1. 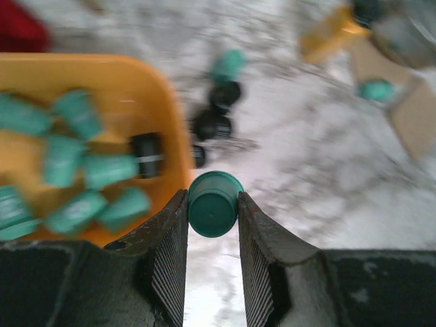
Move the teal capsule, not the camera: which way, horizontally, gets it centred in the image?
left

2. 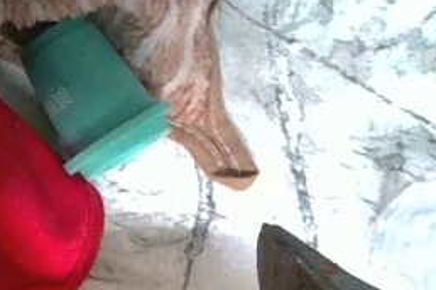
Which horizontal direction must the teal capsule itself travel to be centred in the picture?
right

